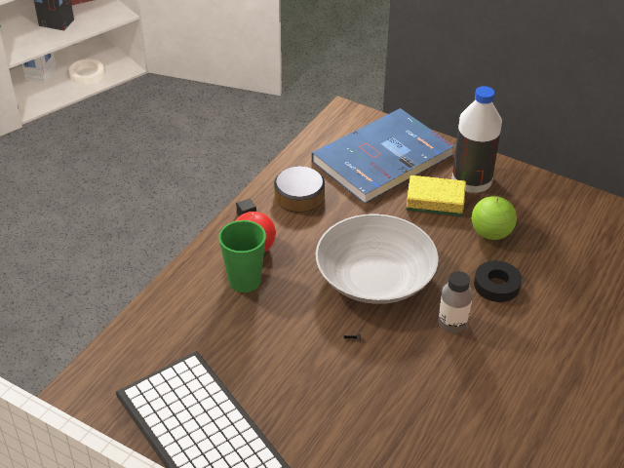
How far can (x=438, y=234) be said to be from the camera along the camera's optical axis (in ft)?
5.51

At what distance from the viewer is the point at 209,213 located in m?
2.80

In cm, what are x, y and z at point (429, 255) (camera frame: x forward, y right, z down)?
(159.7, 18.2, 3.4)

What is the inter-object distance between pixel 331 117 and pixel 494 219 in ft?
1.39

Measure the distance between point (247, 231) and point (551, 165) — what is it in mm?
782

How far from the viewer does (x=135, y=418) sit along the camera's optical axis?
54.88 inches

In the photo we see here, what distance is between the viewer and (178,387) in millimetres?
1431

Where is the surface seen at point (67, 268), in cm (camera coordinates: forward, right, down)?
(264.0, -62.5, 8.9)

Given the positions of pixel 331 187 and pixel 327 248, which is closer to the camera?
pixel 327 248

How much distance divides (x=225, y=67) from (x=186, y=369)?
6.109 feet

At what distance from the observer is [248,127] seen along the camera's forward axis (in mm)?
3076

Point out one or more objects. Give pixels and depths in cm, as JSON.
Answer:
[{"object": "bowl", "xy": [376, 258], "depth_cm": 163.2}]

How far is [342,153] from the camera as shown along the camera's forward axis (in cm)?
179.7

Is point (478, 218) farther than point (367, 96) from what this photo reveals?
No

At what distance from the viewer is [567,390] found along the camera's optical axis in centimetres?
144.9

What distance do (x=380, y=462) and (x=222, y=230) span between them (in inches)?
16.59

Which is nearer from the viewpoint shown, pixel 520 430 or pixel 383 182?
pixel 520 430

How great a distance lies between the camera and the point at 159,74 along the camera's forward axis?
128.59 inches
